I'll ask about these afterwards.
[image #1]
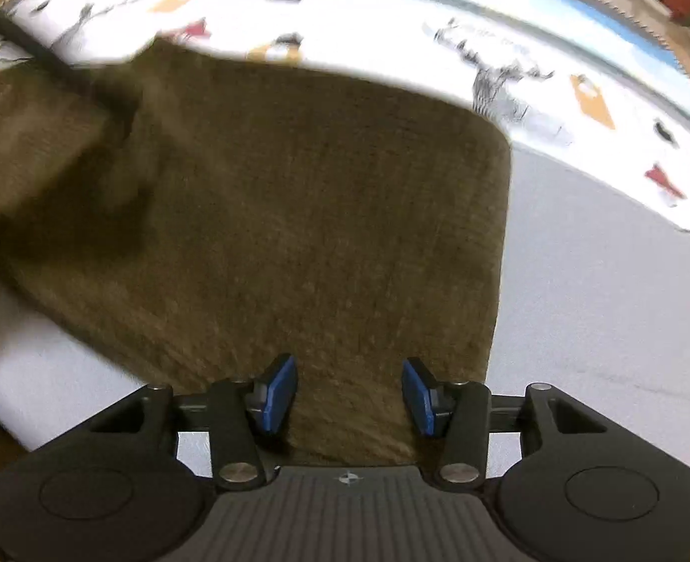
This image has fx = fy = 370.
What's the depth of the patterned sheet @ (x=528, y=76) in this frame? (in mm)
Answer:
362 mm
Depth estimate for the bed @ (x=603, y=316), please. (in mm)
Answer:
224 mm
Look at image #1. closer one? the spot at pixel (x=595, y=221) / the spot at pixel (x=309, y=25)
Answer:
the spot at pixel (x=595, y=221)
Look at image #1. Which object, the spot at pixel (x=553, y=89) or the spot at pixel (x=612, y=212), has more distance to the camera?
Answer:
the spot at pixel (x=553, y=89)
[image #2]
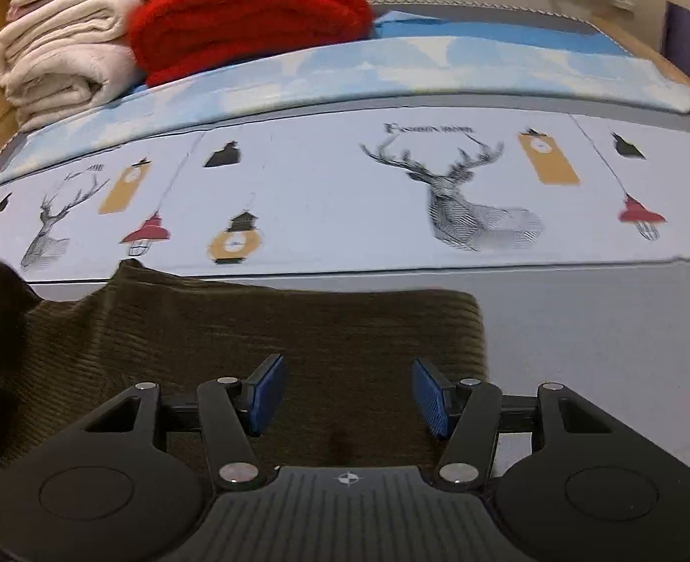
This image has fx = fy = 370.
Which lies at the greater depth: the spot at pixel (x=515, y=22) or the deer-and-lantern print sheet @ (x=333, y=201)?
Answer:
the spot at pixel (x=515, y=22)
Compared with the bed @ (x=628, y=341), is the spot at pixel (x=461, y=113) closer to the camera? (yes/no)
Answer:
no
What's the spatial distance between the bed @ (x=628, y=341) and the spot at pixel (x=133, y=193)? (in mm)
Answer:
618 mm
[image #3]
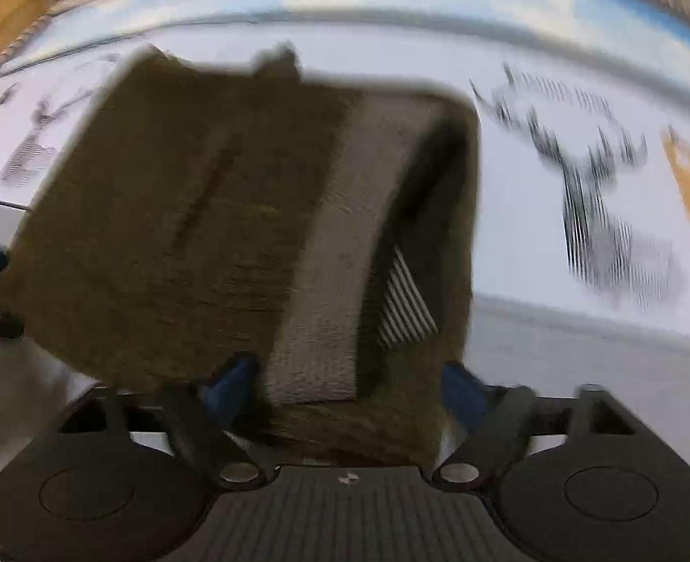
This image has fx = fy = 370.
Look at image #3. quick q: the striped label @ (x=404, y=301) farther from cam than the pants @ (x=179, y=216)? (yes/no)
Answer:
no
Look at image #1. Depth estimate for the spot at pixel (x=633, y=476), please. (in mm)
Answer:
46 mm
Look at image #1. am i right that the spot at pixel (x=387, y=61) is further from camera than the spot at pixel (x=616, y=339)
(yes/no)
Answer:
yes
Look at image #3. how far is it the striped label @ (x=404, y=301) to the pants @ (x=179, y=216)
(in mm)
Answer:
126 mm
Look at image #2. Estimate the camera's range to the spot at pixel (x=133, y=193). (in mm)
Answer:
467 mm
